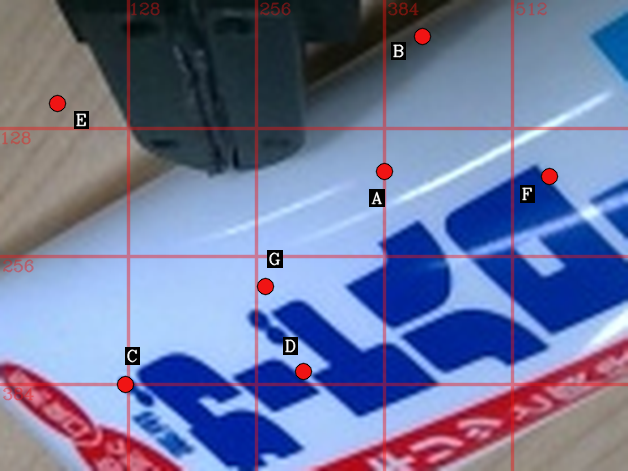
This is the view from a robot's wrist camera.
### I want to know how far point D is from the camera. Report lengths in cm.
~11.7 centimetres.

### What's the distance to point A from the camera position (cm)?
~10.5 centimetres.

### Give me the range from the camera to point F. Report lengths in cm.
~9.8 centimetres.

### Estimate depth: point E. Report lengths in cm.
~12.1 centimetres.

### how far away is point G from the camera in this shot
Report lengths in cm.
~11.3 centimetres.

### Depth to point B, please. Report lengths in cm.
~10.6 centimetres.

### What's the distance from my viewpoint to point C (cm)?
~12.5 centimetres.

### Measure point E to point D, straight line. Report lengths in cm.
~4.7 centimetres.

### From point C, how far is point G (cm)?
~2.6 centimetres.

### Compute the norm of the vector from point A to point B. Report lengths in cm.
~1.7 centimetres.

